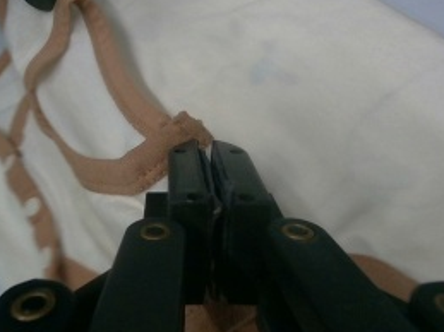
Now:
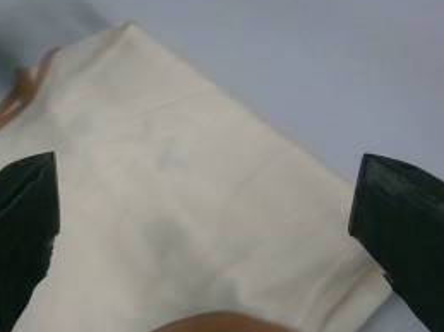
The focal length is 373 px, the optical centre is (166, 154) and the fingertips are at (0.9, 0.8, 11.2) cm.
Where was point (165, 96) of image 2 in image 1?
out of view
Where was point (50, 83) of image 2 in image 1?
out of view
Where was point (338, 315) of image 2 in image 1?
out of view
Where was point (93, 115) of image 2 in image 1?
[162, 14]
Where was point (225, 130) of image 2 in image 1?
[347, 32]
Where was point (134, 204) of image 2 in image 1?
[224, 128]
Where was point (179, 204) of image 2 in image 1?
[285, 130]
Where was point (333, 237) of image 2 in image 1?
out of view
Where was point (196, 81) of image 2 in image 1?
out of view
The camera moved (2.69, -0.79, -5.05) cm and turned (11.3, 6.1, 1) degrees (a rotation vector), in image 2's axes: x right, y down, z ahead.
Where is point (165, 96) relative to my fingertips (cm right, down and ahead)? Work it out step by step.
Match in image 1: out of view, so can't triangulate
Estimated depth: about 27.4 cm
Right of the camera = (x - centre x) * depth / focal length = (165 - 166) * 27.4 / 373 = -0.1 cm
Down from the camera = (y - centre y) * depth / focal length = (96 - 154) * 27.4 / 373 = -4.3 cm
Offset = (right, down, depth) - fingertips = (-0.1, -4.3, 27.4) - (0.9, 0.8, 11.2) = (-1.0, -5.1, 16.2) cm
Between the fingers? no
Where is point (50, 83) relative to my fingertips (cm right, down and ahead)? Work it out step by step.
Match in image 1: out of view, so can't triangulate
Estimated depth: about 30.9 cm
Right of the camera = (x - centre x) * depth / focal length = (50 - 166) * 30.9 / 373 = -9.6 cm
Down from the camera = (y - centre y) * depth / focal length = (83 - 154) * 30.9 / 373 = -5.9 cm
Offset = (right, down, depth) - fingertips = (-9.6, -5.9, 30.9) - (0.9, 0.8, 11.2) = (-10.5, -6.7, 19.7) cm
Between the fingers? no
